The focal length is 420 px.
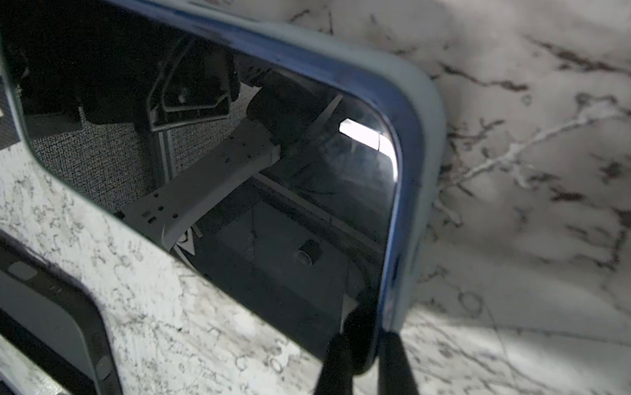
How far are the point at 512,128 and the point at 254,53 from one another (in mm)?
50

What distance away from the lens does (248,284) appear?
0.130 metres

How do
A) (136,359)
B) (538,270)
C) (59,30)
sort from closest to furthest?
(538,270)
(59,30)
(136,359)

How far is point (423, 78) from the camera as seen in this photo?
3.00 inches

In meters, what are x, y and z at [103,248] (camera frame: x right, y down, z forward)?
(-0.088, 0.018, 0.197)

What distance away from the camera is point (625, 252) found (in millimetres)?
72

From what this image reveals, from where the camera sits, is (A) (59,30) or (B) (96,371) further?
(B) (96,371)

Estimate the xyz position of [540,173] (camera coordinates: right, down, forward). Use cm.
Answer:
(4.2, -0.4, 7.5)

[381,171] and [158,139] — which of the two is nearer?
[381,171]

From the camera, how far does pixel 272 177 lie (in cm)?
11.2

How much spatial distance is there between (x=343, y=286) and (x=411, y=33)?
6.3 cm

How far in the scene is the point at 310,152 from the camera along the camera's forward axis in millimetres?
103

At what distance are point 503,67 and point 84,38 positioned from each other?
0.124m

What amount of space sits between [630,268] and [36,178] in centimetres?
22.6

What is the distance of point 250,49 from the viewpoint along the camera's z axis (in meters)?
0.077

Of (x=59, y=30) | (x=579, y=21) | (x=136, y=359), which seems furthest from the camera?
(x=136, y=359)

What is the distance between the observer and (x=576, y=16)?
5.9cm

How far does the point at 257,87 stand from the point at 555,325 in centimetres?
8.3

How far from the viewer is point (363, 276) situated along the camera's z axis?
10.8 centimetres

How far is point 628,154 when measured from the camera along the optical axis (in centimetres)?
6.4

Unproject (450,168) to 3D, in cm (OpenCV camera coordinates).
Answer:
(2.8, -0.6, 8.5)

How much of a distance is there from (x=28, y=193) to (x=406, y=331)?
19.2 centimetres

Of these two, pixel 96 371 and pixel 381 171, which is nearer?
pixel 381 171
